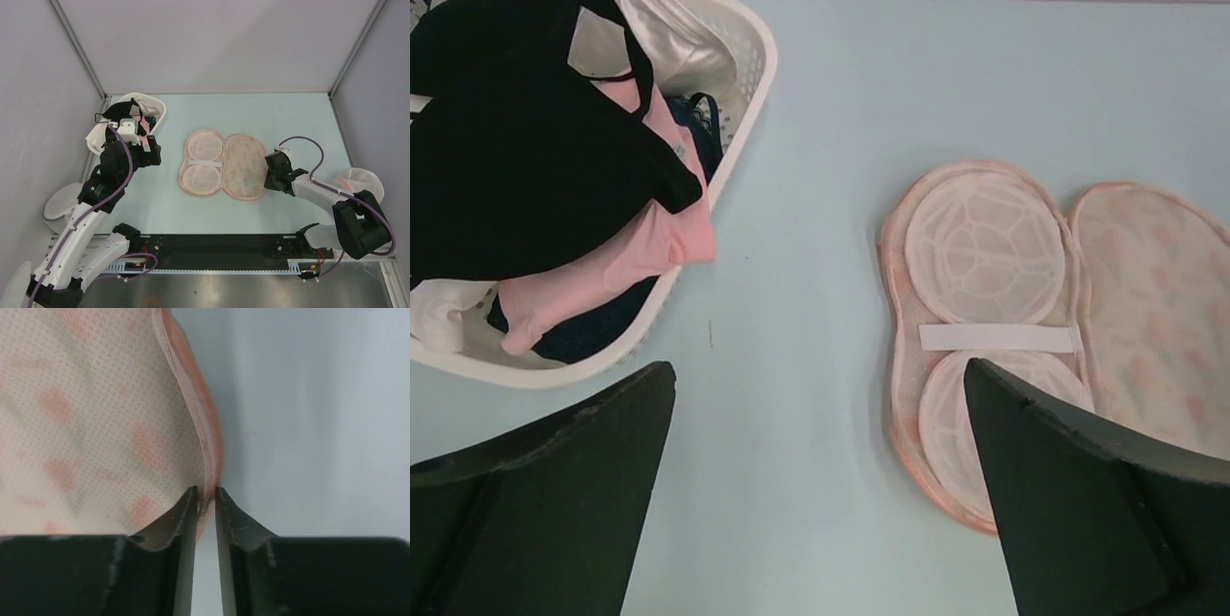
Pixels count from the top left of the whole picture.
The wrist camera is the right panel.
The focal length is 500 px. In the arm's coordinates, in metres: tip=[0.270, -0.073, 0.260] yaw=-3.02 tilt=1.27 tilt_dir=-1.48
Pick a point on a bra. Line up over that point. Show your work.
Bra: at (525, 141)
Where the gripper would land: (791, 458)
Gap right in the image ≈ -0.161 m
Gap up in the image ≈ 0.159 m
Image right, in the arm's axes = (cos(yaw), sin(yaw)) = (cos(-3.02), sin(-3.02)) = (-0.993, -0.121)
Image up, in the arm's axes = (-sin(yaw), cos(yaw)) = (0.121, -0.993)
Move = gap right × image right + gap up × image up = -0.161 × (-0.993, -0.121) + 0.159 × (0.121, -0.993) = (0.179, -0.138) m
New position = tip + move = (0.270, -0.073) + (0.179, -0.138) = (0.449, -0.211) m
Distance to move = √(0.179² + (-0.138)²) = 0.226 m
Lined up to begin with (within 0.02 m)? 0.226 ≥ 0.02, so no
